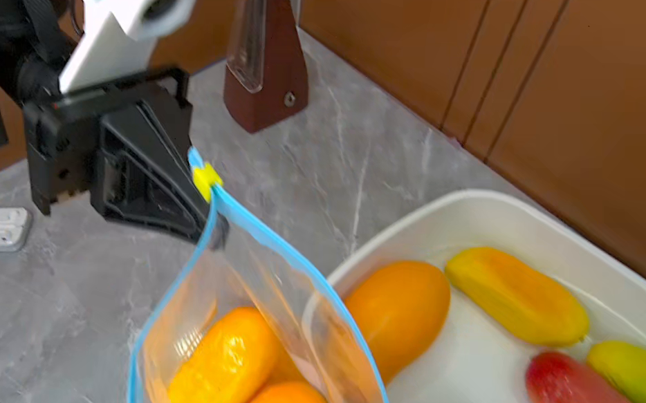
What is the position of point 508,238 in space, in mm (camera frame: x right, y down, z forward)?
(184, 37, 568)

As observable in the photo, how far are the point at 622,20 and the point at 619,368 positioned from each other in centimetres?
29.2

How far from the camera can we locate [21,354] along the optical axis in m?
0.45

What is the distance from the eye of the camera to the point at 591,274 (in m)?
0.53

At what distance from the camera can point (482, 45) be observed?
63.6cm

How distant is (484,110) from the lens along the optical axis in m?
0.68

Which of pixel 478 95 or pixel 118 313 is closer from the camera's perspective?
pixel 118 313

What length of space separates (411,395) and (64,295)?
39.2cm

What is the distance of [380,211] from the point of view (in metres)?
0.62

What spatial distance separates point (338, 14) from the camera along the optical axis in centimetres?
79.1

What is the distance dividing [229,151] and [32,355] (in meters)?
0.36

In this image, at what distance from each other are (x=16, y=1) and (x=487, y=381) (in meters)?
0.51

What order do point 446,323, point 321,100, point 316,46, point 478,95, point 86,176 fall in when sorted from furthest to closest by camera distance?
1. point 316,46
2. point 321,100
3. point 478,95
4. point 446,323
5. point 86,176

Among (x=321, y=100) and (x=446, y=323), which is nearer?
(x=446, y=323)

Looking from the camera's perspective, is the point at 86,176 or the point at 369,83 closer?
the point at 86,176

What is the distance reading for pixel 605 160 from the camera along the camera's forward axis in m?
0.60

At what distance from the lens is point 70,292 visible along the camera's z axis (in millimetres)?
502

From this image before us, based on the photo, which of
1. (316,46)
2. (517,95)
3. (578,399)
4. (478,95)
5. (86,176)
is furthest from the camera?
(316,46)

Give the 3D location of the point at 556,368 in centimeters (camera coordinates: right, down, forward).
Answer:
(19.5, 13.9, 48.6)

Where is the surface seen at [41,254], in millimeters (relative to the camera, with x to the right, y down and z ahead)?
(-357, 63, 526)

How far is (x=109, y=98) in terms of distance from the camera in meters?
0.22

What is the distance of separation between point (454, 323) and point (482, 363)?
0.140 feet

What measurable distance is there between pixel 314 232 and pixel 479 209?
0.18 meters
